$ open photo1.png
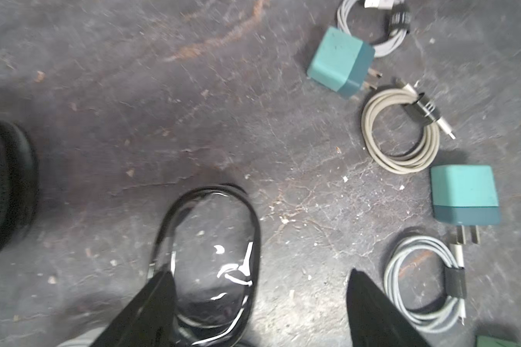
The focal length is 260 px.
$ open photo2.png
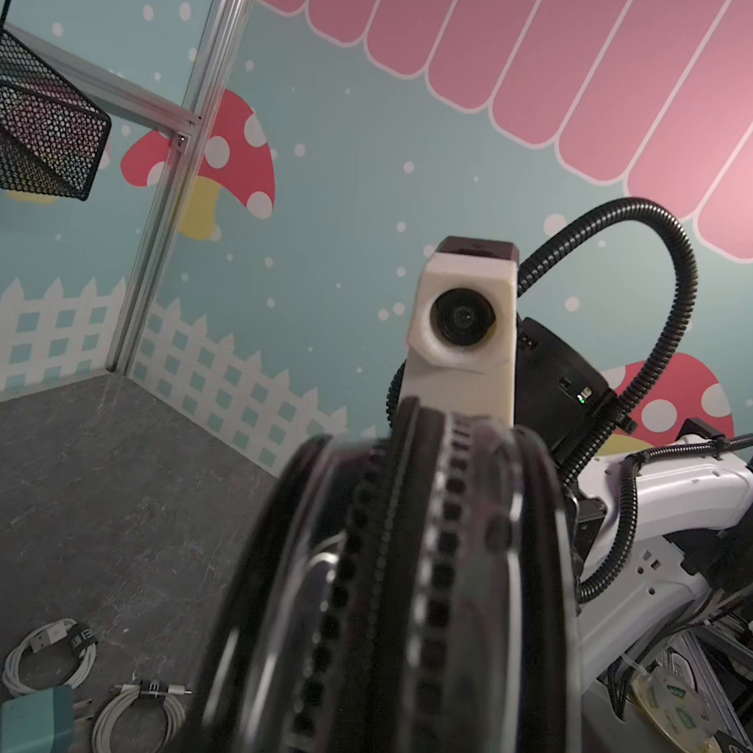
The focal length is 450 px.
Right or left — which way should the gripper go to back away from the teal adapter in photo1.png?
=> left
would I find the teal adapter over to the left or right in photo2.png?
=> left
